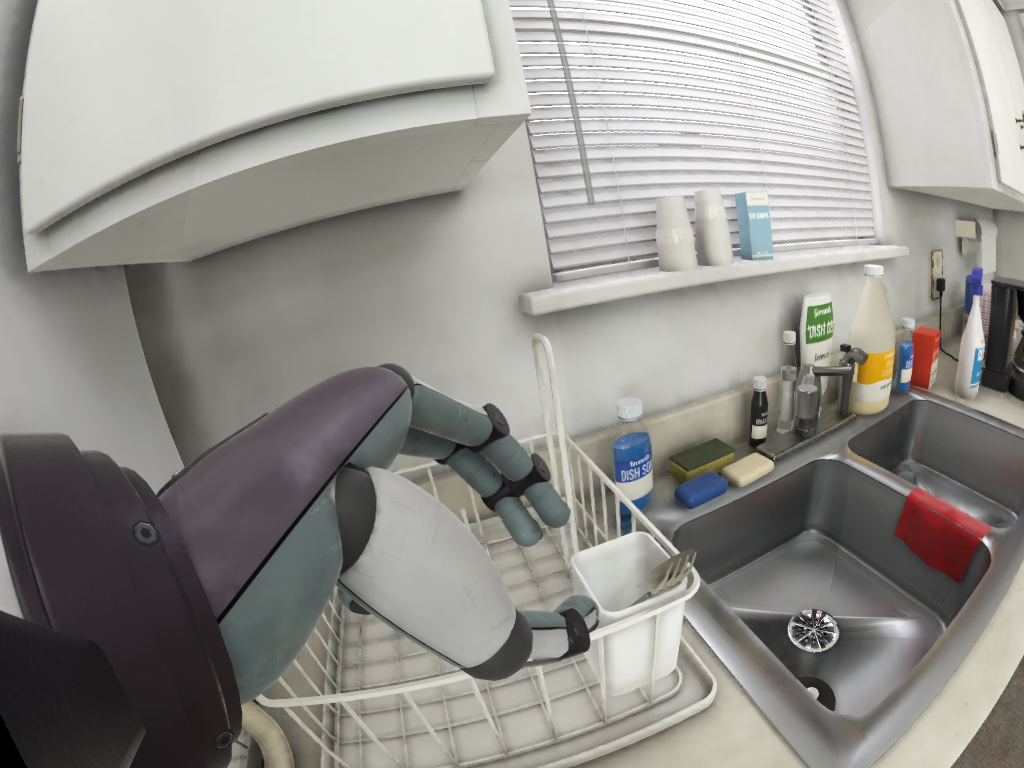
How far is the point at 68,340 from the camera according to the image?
22.9cm

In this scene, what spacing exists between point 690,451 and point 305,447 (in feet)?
2.160

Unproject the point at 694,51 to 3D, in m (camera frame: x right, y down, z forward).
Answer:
(0.306, -0.557, 0.532)

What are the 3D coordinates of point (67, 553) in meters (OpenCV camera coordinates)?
(-0.047, 0.018, 0.026)

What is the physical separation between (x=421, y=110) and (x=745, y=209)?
562 millimetres

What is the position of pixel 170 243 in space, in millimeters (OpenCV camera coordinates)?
(-313, -129, 297)

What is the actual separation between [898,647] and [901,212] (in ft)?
3.257

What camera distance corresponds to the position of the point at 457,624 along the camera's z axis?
83 millimetres

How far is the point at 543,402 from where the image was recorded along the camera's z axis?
1.346 ft

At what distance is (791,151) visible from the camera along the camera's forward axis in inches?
24.57

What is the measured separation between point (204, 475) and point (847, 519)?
82.6 cm

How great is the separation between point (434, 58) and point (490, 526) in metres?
0.569

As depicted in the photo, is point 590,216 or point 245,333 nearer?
point 245,333

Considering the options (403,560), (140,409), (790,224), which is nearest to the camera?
(403,560)

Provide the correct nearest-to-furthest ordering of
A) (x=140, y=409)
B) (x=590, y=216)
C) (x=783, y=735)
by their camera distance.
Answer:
(x=783, y=735) → (x=140, y=409) → (x=590, y=216)

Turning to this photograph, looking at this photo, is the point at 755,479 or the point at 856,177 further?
the point at 856,177

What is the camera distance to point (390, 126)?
0.211 meters

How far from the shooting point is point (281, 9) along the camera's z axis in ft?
0.517

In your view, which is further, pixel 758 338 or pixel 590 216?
pixel 758 338

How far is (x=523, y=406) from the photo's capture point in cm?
60.1

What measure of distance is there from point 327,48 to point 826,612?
2.720ft

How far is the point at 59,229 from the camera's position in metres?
0.162

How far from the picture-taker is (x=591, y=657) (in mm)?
313
